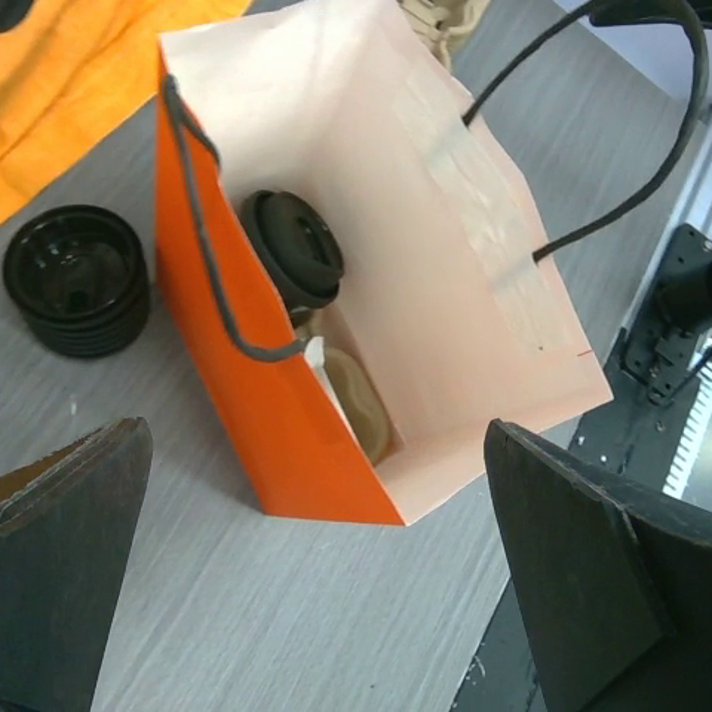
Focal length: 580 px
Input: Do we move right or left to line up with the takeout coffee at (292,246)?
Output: Left.
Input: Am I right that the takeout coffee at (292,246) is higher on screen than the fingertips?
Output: Yes.
